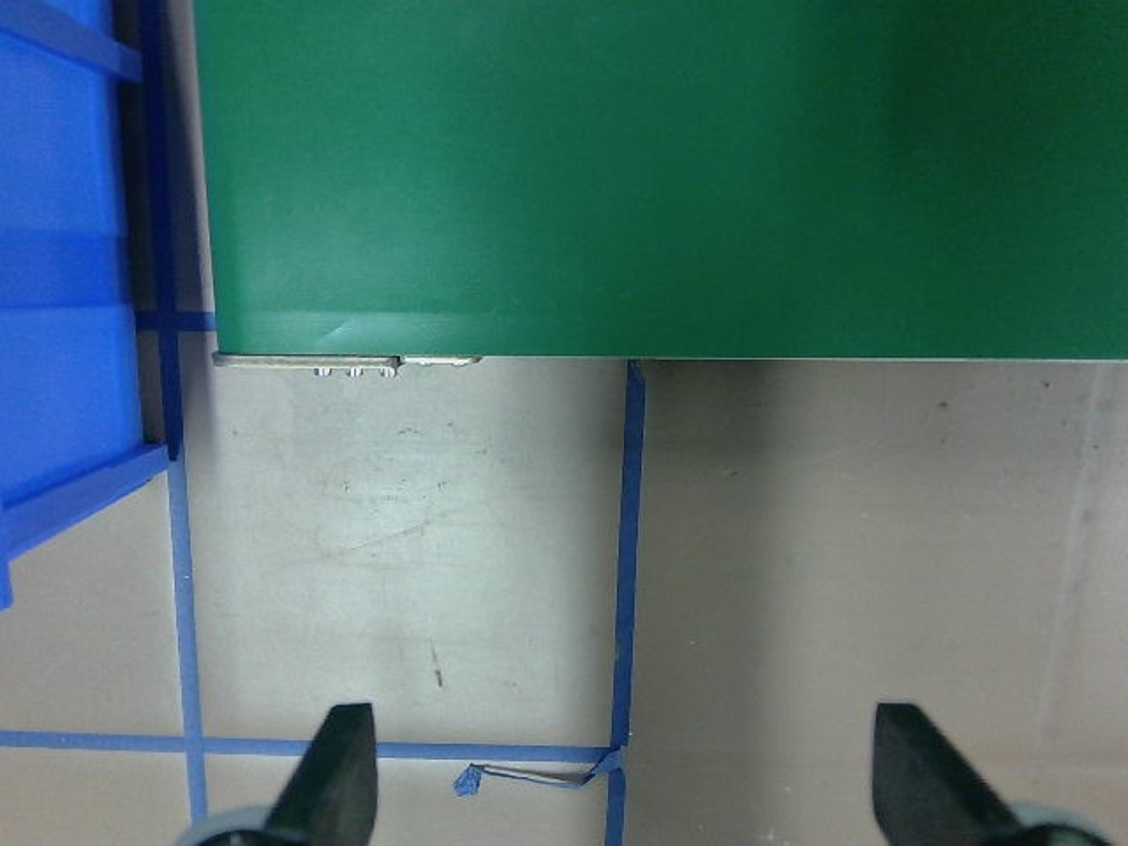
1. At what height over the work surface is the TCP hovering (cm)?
~27.4 centimeters
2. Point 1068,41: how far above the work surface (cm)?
~6.9 centimeters
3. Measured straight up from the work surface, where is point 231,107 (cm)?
~7.1 centimeters
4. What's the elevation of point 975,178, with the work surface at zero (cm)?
~7.1 centimeters
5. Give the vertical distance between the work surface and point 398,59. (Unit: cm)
~7.1 centimeters
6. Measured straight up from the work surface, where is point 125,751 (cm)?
~0.0 centimeters
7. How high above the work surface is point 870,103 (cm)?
~7.1 centimeters
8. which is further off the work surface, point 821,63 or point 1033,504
point 821,63
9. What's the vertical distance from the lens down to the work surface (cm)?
~42.0 centimeters
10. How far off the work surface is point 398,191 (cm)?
~7.0 centimeters
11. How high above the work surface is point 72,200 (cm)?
~5.2 centimeters
